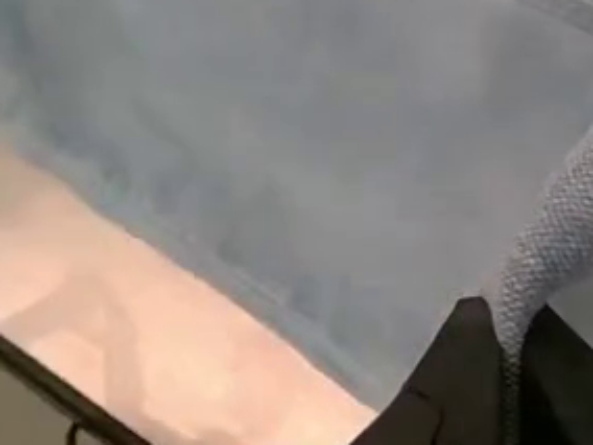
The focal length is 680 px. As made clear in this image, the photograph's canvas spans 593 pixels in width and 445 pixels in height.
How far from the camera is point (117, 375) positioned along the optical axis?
433 millimetres

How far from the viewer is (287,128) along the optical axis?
34.4 centimetres

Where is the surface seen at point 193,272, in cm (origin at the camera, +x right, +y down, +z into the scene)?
(-5.4, 2.7, 39.0)

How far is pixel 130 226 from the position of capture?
0.412 meters

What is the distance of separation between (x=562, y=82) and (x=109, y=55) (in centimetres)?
25.3

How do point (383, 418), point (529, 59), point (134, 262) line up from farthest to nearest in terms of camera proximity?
point (134, 262), point (529, 59), point (383, 418)

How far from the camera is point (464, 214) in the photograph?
29.7cm

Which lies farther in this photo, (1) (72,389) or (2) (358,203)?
(1) (72,389)

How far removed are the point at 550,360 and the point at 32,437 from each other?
0.464 metres

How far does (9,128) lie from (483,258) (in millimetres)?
310

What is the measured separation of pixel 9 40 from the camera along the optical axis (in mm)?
443

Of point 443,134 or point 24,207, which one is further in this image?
point 24,207

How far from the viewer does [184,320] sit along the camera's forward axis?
0.399 meters

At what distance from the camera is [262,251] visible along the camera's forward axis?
36.2 centimetres

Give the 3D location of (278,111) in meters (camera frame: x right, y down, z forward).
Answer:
(-0.007, -0.055, 0.346)

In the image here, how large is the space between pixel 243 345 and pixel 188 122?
12.3cm

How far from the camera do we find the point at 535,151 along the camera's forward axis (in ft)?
0.903

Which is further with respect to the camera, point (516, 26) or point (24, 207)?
point (24, 207)

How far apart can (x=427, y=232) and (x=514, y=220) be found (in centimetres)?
4.3

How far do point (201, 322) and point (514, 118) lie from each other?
0.682 ft

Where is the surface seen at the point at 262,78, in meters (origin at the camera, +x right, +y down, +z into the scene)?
(-0.016, -0.072, 0.349)

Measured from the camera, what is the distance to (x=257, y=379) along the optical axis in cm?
37.5

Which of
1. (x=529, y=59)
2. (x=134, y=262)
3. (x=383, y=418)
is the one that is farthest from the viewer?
(x=134, y=262)
